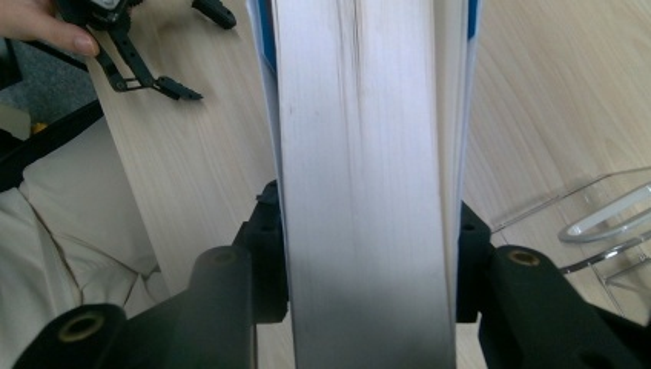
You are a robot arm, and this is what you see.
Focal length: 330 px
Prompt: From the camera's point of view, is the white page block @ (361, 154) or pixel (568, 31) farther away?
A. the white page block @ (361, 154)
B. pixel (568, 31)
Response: B

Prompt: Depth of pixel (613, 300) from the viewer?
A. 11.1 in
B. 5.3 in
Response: A

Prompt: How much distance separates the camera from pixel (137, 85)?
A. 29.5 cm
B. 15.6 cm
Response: A

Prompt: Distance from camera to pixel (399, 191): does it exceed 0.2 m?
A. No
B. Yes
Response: A

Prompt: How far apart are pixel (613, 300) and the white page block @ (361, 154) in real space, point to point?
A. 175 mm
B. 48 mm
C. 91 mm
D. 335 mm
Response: D

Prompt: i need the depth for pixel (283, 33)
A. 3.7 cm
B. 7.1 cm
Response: B

